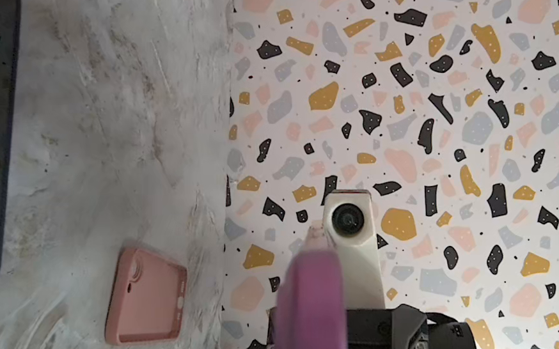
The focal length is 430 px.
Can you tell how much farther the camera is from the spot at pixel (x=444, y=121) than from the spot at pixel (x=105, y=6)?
Around 39.3 centimeters.
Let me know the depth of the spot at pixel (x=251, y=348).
Around 77.5 centimeters.
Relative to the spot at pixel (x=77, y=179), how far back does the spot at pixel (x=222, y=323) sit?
Around 46.1 centimeters.
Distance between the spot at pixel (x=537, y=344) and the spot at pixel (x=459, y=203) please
Around 27.6 centimeters.
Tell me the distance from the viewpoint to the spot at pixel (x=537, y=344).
Around 72.6 centimeters.
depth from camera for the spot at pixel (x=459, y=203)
Around 73.7 centimeters.
